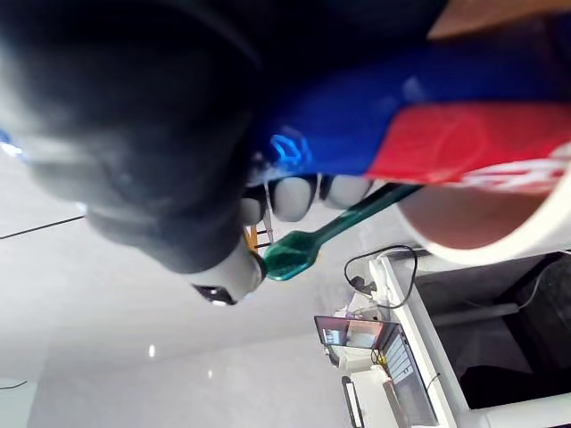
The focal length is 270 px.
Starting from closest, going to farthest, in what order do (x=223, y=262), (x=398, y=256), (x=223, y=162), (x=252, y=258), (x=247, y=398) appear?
(x=223, y=162)
(x=223, y=262)
(x=252, y=258)
(x=398, y=256)
(x=247, y=398)

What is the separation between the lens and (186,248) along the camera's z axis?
0.08 metres

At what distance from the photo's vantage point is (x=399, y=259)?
0.81 meters

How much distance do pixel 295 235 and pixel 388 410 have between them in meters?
1.05

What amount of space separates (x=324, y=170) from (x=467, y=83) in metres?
0.04

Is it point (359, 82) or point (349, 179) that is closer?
point (359, 82)

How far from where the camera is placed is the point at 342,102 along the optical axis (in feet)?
0.24

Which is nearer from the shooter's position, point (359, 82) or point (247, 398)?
point (359, 82)

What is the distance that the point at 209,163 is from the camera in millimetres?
61

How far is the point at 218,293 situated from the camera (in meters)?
0.10

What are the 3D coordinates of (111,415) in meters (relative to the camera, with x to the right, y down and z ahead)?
(-0.873, 1.011, 1.399)

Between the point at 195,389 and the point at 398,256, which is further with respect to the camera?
the point at 195,389

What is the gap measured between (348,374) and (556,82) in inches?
49.96

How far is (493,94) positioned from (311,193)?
0.07 metres

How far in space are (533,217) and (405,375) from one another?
2.709 feet

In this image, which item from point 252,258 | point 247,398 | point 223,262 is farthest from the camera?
point 247,398

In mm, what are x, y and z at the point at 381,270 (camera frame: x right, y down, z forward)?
(296, 134, 768)

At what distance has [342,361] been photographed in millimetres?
1100

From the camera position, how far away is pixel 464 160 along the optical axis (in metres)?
0.08

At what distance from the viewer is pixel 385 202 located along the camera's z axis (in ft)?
0.50

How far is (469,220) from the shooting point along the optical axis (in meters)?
0.14

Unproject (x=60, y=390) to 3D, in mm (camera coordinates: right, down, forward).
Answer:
(-1242, 954, 1517)

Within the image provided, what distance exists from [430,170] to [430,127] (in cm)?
1.5
